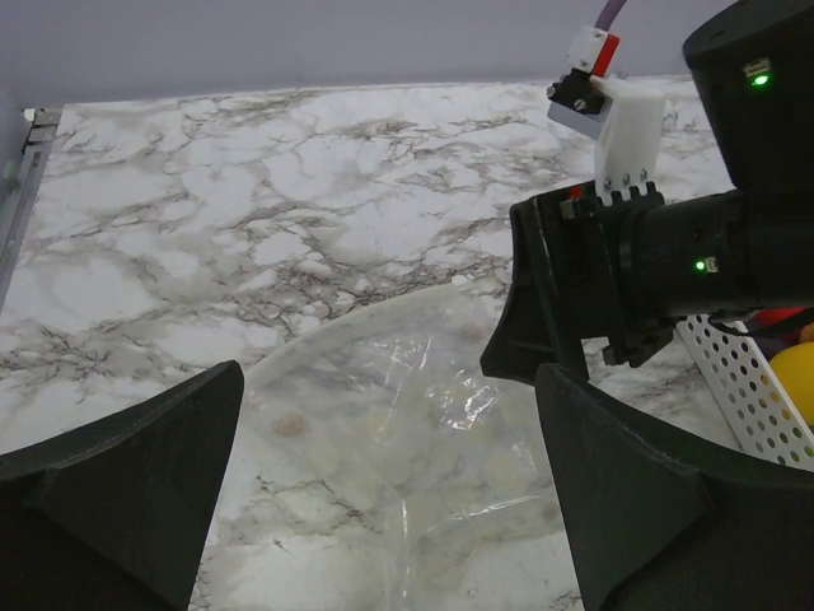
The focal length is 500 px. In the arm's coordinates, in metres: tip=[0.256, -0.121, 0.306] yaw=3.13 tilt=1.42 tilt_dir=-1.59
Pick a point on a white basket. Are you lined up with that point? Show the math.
White basket: pixel (767, 423)
Spot straight below the gripper: (379, 523)
Offset right in the image ≈ 0.314 m
Offset up in the image ≈ 0.070 m
Image right, in the arm's axes = (cos(yaw), sin(yaw)) = (cos(3.13), sin(3.13)) = (-1.000, 0.012)
Image up, in the arm's axes = (-sin(yaw), cos(yaw)) = (-0.012, -1.000)
Move = offset right × image right + offset up × image up = 0.314 × (-1.000, 0.012) + 0.070 × (-0.012, -1.000) = (-0.315, -0.066) m
Goal = tip + move = (0.256, -0.121) + (-0.315, -0.066) = (-0.059, -0.187) m
Distance to move = √((-0.315)² + (-0.066)²) = 0.322 m
Lined up (within 0.02 m)? 0.322 ≥ 0.02, so no
